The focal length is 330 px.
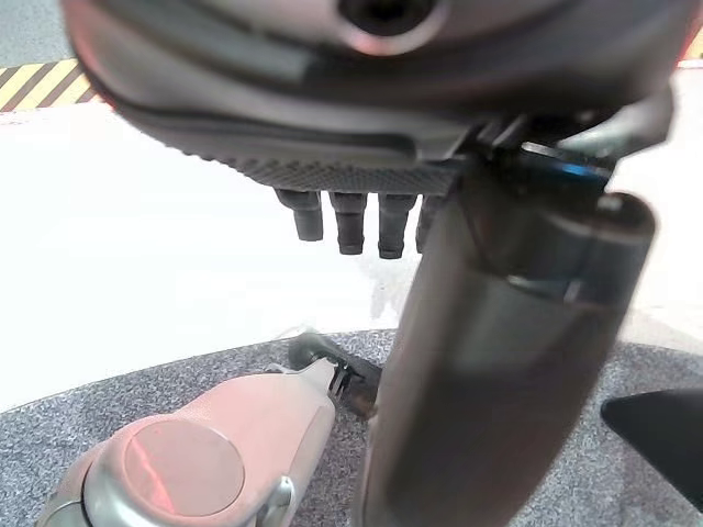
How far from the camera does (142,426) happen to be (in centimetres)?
16.3

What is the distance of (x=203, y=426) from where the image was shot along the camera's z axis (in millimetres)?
190

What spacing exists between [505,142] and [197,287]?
534 mm

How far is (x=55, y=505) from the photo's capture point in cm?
14.3

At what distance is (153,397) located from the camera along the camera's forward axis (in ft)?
1.60

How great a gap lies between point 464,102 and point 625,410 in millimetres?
616

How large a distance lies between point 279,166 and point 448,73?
0.125 feet

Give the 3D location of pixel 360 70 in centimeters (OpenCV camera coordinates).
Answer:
(-0.1, -3.0, 4.9)

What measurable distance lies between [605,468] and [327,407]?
0.48 metres

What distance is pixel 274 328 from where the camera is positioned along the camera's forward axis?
0.51 m

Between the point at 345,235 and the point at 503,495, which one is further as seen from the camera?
the point at 345,235

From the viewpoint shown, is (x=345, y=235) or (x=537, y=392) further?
(x=345, y=235)

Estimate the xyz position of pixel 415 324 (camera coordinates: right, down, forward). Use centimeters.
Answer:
(1.1, 1.0, 7.2)

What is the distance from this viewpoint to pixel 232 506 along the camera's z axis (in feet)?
0.54

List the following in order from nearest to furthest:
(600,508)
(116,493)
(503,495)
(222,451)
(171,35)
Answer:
(171,35), (503,495), (116,493), (222,451), (600,508)

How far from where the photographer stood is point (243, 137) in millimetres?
60

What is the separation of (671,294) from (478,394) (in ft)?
2.29

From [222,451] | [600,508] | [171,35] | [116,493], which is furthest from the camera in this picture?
[600,508]

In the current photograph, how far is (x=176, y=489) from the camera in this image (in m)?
0.15

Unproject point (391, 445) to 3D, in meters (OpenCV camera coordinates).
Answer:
(0.006, 0.042, 0.082)

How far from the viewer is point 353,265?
52.2cm

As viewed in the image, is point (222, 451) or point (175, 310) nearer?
point (222, 451)

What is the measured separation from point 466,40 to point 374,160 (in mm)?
24
